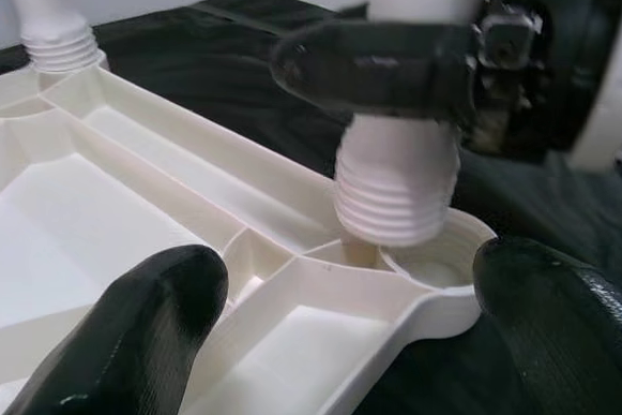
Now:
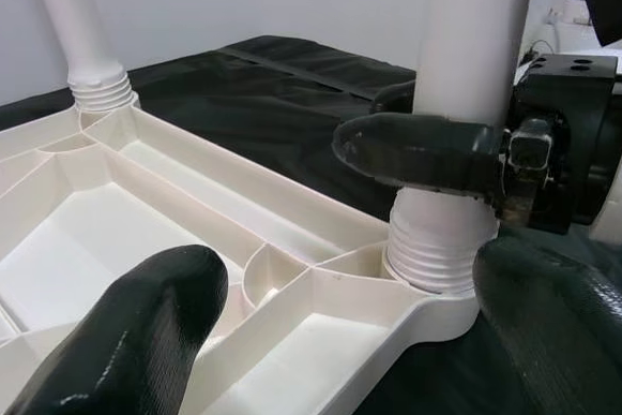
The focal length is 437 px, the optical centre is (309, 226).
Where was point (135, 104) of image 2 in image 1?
[101, 64]
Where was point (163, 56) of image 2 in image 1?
[129, 10]
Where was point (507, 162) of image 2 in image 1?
moved
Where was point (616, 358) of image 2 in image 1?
on the gripper
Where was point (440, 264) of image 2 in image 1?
moved
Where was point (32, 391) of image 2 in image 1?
on the gripper
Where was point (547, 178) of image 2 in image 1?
moved
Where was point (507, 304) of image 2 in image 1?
on the gripper
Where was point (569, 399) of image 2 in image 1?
on the gripper
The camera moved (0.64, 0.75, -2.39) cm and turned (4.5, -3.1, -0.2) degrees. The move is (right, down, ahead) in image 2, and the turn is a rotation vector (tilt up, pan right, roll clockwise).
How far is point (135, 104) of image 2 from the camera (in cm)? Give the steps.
Match in image 1: (101, 64)
Lens distortion: small
With the camera's turn undone = (101, 64) rotated by (-4.5, 3.1, 0.2) degrees = (135, 105)
Shift in y = 105 - 104 = 1 px, too small to triangulate
Depth by eye: about 40.1 cm
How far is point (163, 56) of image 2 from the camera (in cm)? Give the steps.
Match in image 1: (129, 10)
Lens distortion: small
With the camera's turn undone = (129, 10) rotated by (-4.5, 3.1, 0.2) degrees = (162, 54)
Shift in y = 54 - 56 = -2 px, too small to triangulate
Depth by eye: about 59.8 cm
